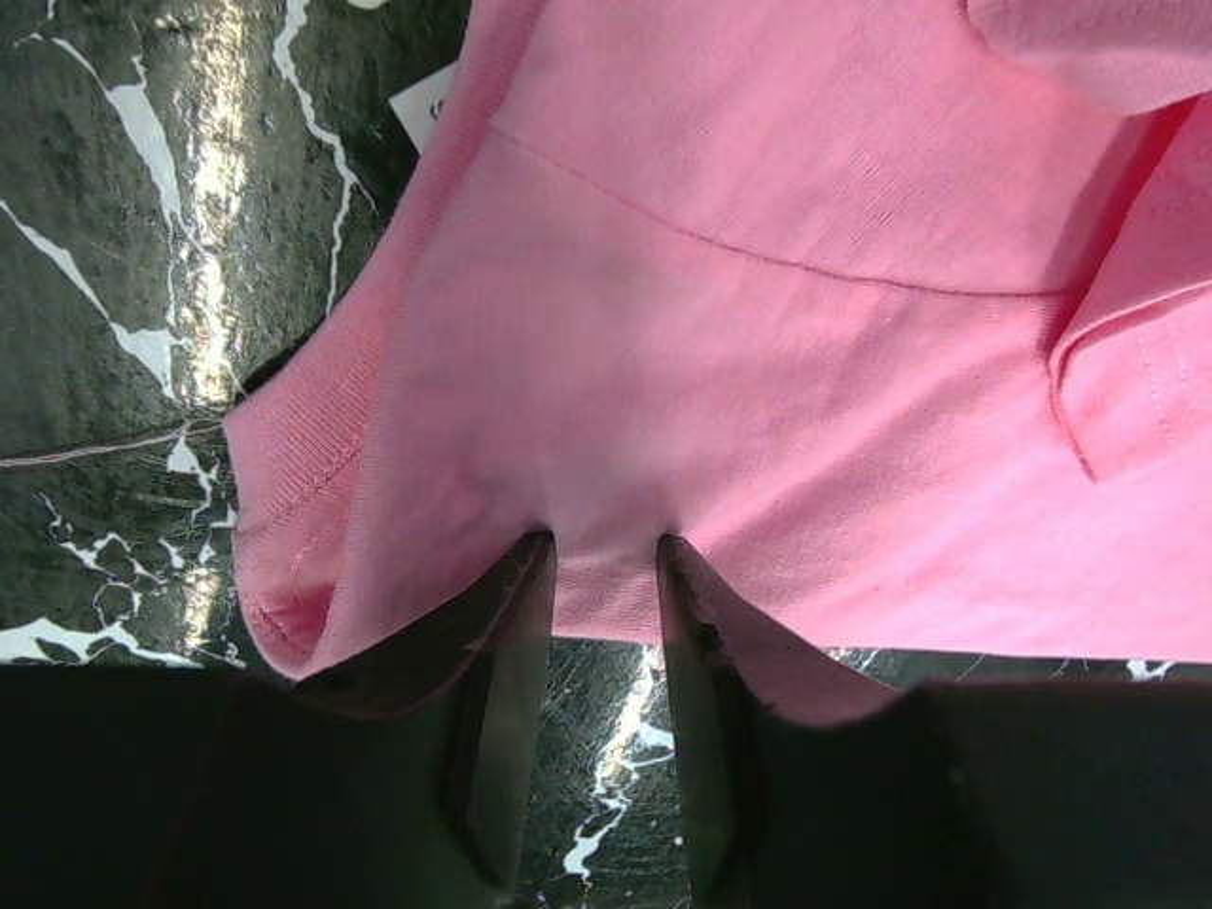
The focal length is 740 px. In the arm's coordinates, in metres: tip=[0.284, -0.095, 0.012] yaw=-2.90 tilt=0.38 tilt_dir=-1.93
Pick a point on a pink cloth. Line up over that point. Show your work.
Pink cloth: pixel (822, 288)
Spot straight below the gripper: (596, 548)
Offset right in the image ≈ 0.040 m
Offset up in the image ≈ 0.053 m
Image right, in the arm's axes = (cos(yaw), sin(yaw)) = (cos(-2.90), sin(-2.90)) = (-0.971, -0.239)
Image up, in the arm's axes = (-sin(yaw), cos(yaw)) = (0.239, -0.971)
Move = offset right × image right + offset up × image up = 0.040 × (-0.971, -0.239) + 0.053 × (0.239, -0.971) = (-0.026, -0.061) m
New position = tip + move = (0.284, -0.095) + (-0.026, -0.061) = (0.258, -0.156) m
Length of the move = √((-0.026)² + (-0.061)²) = 0.066 m
Lined up to begin with (within 0.02 m)? 0.066 ≥ 0.02, so no
